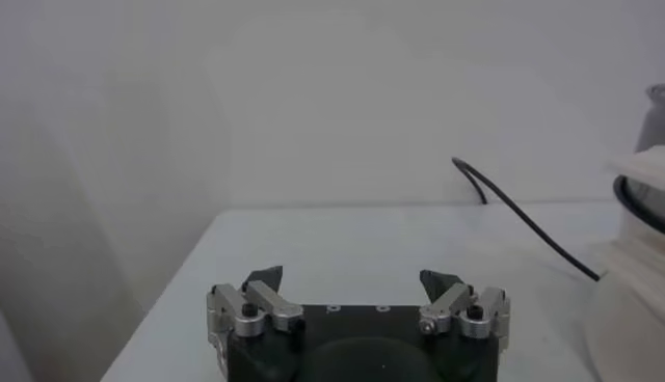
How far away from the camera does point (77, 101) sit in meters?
0.493

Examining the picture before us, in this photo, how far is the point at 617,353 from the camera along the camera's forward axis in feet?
0.879

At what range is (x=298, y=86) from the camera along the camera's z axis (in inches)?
19.59

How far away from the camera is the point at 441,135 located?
0.529 m

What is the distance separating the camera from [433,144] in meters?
0.535

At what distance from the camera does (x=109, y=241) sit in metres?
0.576

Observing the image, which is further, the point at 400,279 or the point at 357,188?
the point at 357,188

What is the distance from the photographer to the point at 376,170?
548 mm

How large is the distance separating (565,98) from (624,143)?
135 mm

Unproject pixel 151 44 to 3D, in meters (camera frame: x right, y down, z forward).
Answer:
(-0.254, -0.205, 0.470)

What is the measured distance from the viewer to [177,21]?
1.511 ft

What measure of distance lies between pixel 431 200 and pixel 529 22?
0.288m

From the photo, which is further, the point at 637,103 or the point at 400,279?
the point at 637,103

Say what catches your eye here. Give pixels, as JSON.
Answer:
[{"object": "black cable", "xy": [519, 214]}]

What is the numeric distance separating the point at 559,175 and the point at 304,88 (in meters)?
0.438

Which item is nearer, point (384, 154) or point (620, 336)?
point (620, 336)

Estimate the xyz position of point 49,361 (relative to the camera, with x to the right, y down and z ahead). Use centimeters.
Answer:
(-56.3, 33.4, 66.9)

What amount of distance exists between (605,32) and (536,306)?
1.283ft
